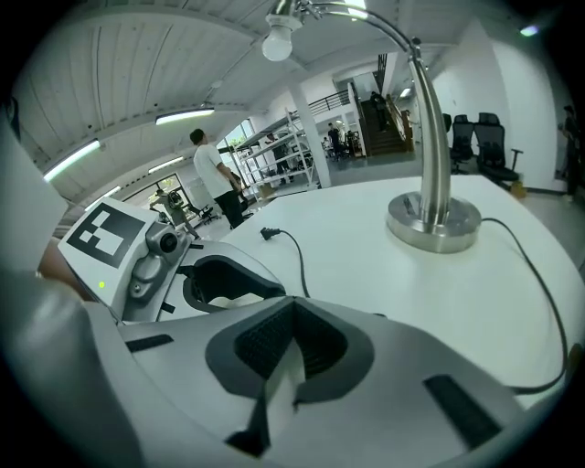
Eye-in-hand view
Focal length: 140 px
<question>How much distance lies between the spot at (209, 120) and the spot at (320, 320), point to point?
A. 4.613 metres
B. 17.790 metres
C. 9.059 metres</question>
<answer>A</answer>
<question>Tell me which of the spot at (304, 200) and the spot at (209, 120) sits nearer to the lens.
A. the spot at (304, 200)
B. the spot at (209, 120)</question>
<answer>A</answer>
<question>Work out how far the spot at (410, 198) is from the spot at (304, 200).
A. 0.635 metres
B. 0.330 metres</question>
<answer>B</answer>
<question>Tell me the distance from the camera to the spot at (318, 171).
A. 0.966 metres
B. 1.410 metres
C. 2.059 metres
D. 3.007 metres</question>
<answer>D</answer>
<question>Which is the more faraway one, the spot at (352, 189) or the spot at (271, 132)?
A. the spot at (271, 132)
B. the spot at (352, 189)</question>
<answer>A</answer>
